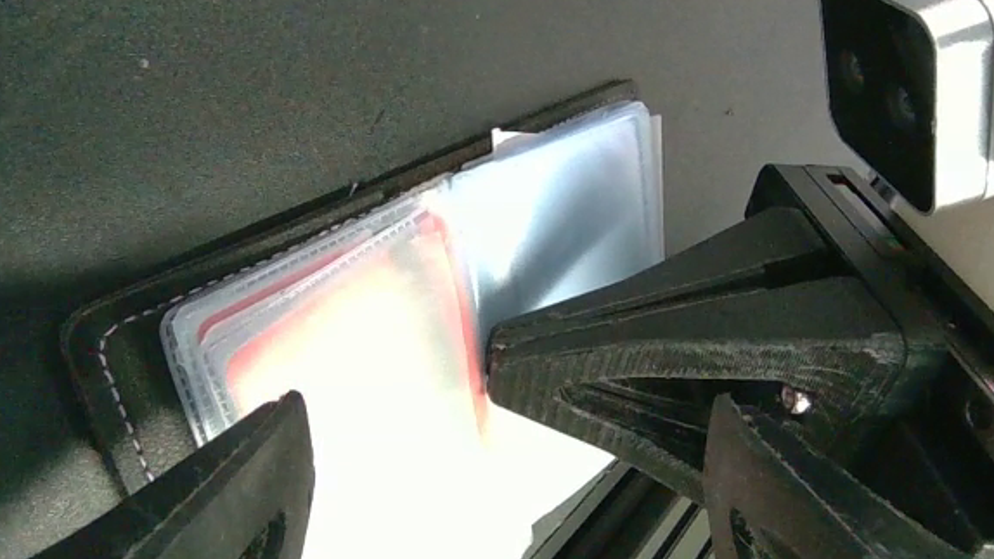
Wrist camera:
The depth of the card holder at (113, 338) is 9.7 cm.
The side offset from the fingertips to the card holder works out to 5.7 cm to the left.
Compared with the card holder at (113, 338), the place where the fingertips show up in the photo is lower.
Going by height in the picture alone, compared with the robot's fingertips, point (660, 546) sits lower.
